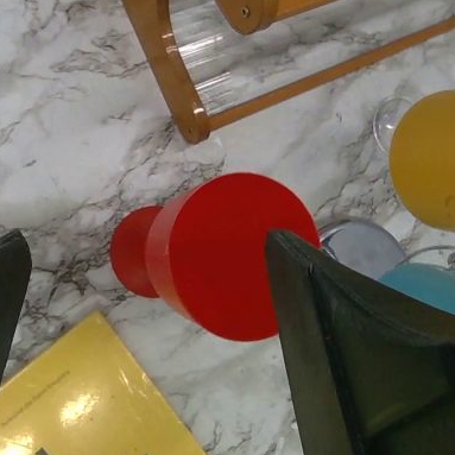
In 3D, how far are the fingertips from the yellow book located at (82, 404)?

around 9.7 inches

